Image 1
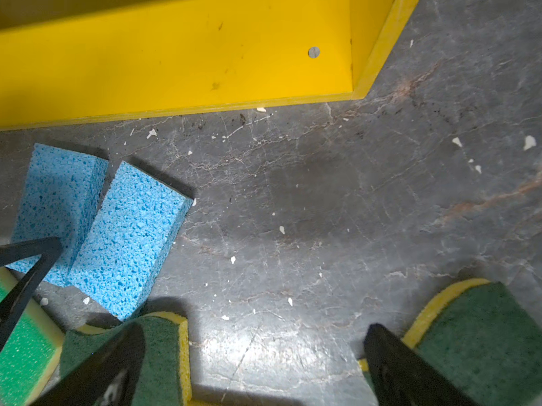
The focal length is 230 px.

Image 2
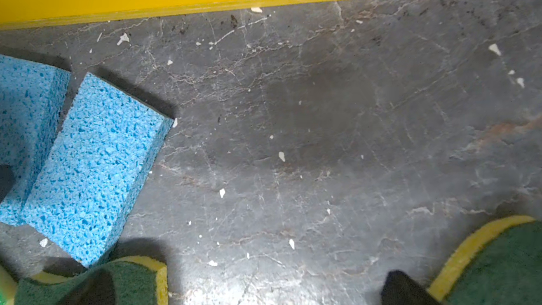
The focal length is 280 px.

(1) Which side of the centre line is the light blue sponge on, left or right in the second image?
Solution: left
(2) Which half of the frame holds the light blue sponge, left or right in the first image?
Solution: left
